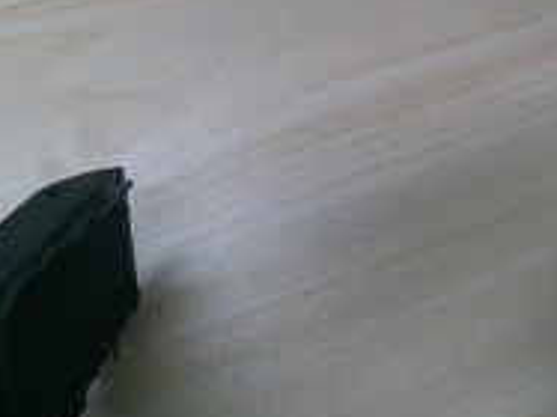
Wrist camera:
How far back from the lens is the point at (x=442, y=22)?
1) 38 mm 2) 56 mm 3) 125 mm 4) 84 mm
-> 3
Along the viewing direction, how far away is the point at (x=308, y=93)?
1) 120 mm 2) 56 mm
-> 1
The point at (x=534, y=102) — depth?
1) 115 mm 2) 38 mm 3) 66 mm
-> 1
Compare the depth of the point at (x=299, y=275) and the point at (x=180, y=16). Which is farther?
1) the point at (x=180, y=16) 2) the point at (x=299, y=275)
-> 1
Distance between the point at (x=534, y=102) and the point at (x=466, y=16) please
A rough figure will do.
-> 23 mm.
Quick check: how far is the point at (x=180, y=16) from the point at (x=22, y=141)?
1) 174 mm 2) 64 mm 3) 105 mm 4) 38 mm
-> 4
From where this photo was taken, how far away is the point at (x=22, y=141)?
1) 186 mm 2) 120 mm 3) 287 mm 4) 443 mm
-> 2
